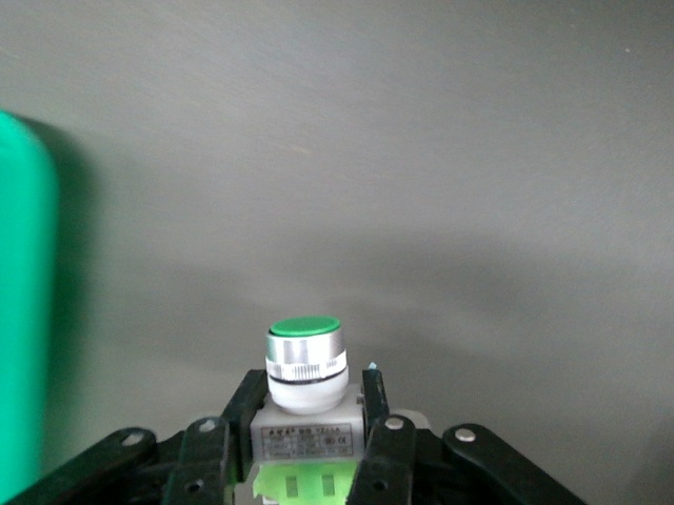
The green tray near [20, 316] appears at a camera distance of 220 mm.
The surface at [375, 355] lies at roughly 238 mm from the camera.
The green button near [305, 352] appears at a camera distance of 130 mm.
The straight-line distance between the surface at [299, 160] and the green button near [305, 352] is 120 mm.
